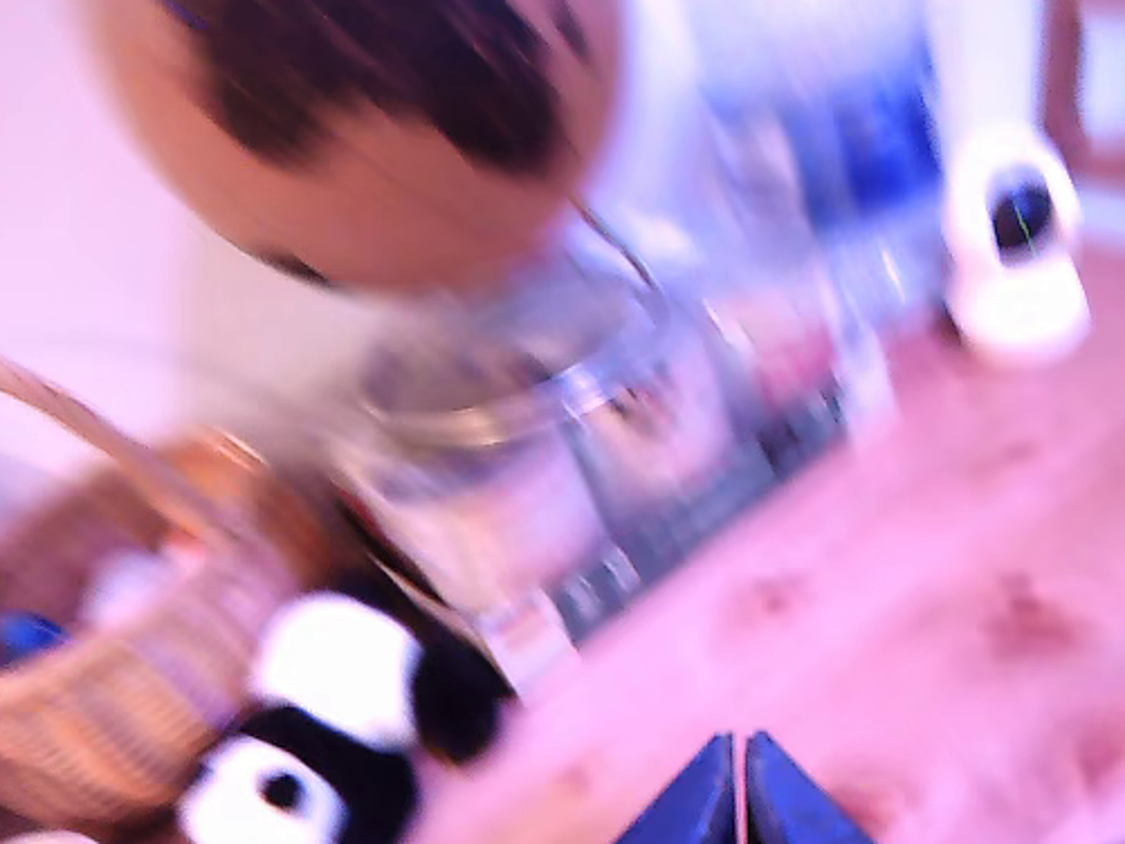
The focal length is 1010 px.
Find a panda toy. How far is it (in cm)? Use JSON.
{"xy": [297, 806], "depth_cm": 45.8}
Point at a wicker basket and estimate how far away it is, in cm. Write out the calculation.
Pixel: (93, 728)
Opposite edges: (25, 813), (153, 452)
Apparent span = √((153 − 25)² + (813 − 452)²) = 383 px
Physical span ≈ 19.7 cm
Depth = focal length × physical span / apparent span = 1010 × 19.7 / 383 = 52.0 cm
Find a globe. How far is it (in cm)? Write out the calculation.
Pixel: (371, 140)
Opposite edges: (140, 142), (602, 142)
Apparent span = 602 − 140 = 462 px
Physical span ≈ 19.2 cm
Depth = focal length × physical span / apparent span = 1010 × 19.2 / 462 = 42.0 cm
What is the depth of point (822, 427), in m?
0.620
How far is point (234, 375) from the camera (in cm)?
60.0
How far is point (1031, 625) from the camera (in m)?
0.484
